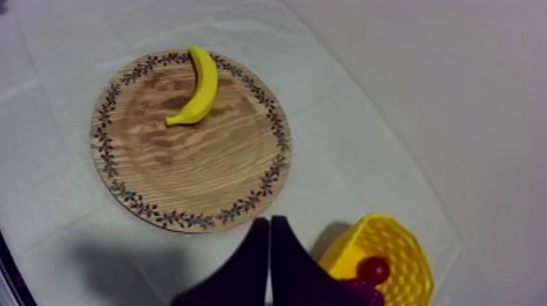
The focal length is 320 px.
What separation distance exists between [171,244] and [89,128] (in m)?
0.20

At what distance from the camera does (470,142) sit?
54.2cm

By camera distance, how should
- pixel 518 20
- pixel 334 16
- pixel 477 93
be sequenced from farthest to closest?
pixel 334 16 → pixel 477 93 → pixel 518 20

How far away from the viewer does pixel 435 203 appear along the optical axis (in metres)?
0.62

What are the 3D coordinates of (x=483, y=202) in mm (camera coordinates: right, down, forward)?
(422, 101, 564)

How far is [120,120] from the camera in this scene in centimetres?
40.5

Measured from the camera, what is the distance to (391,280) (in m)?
0.47

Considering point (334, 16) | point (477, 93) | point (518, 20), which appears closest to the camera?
point (518, 20)

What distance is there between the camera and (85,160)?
36.7cm

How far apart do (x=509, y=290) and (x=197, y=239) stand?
726mm

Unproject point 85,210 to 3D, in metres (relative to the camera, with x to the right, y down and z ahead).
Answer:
(-0.252, 0.072, 0.343)

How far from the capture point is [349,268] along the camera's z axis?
1.547ft

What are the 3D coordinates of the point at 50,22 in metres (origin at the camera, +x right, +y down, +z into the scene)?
(-0.406, -0.232, 0.410)

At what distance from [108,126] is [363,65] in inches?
19.70

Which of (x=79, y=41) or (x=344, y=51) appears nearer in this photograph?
(x=79, y=41)

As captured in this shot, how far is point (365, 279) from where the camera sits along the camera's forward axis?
1.467 ft

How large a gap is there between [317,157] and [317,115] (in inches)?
3.30

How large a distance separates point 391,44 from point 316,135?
0.25 m

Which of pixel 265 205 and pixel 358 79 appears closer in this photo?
pixel 265 205

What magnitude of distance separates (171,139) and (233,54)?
0.21 metres

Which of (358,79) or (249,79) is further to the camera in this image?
(358,79)

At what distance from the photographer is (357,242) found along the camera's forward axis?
1.597 feet

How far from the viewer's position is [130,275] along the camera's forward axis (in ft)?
1.11
